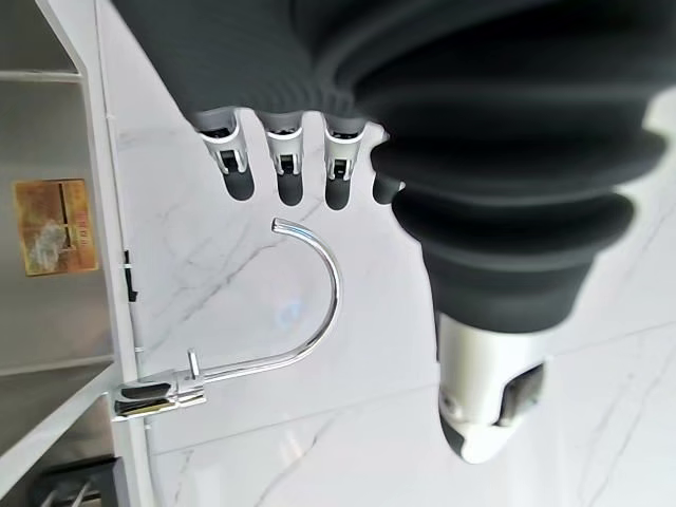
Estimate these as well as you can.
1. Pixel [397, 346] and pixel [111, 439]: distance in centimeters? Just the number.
46.6
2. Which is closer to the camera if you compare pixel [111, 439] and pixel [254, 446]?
pixel [111, 439]
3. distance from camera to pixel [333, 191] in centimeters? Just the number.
16.3
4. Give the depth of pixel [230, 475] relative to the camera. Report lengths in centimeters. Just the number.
53.6
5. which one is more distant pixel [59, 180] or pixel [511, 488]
pixel [511, 488]
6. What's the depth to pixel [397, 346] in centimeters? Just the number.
65.2
